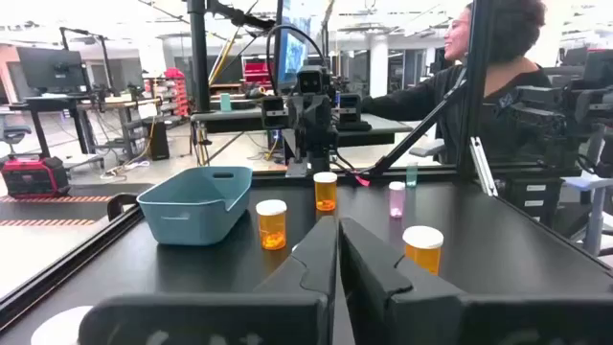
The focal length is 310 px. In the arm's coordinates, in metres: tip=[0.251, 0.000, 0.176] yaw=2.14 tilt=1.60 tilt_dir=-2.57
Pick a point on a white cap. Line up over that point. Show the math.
White cap: pixel (422, 238)
Going straight down, the gripper lands: below the picture
Error right in the picture: about 0.140 m
Error up in the picture: about 0.284 m
Picture right, in the arm's axes = (cos(yaw), sin(yaw)) = (cos(2.14), sin(2.14)) = (-0.539, 0.842)
Picture up, in the arm's axes = (-sin(yaw), cos(yaw)) = (-0.842, -0.539)
Move = error right * picture right + error up * picture up = 0.140 * (-0.539, 0.842) + 0.284 * (-0.842, -0.539) = (-0.315, -0.035) m
New position = tip + move = (0.251, 0.000) + (-0.315, -0.035) = (-0.064, -0.035) m
Distance to move = sqrt((-0.315)^2 + (-0.035)^2) = 0.317 m
Lined up to begin with (within 0.02 m)? 0.317 >= 0.02, so no
